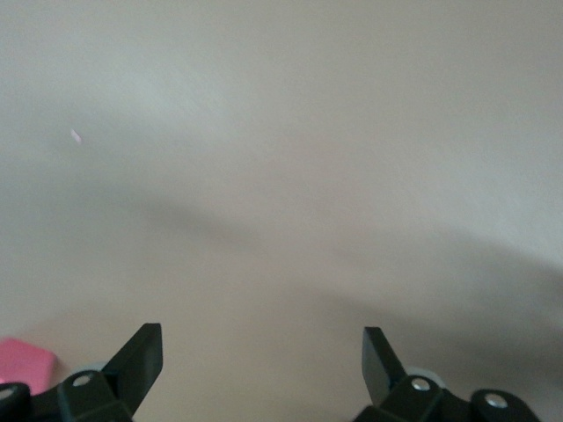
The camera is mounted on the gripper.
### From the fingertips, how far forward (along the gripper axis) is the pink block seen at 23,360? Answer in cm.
20.1

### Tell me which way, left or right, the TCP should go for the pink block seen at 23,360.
left

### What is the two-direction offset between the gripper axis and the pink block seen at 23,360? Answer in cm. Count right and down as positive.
-27.9, 11.8

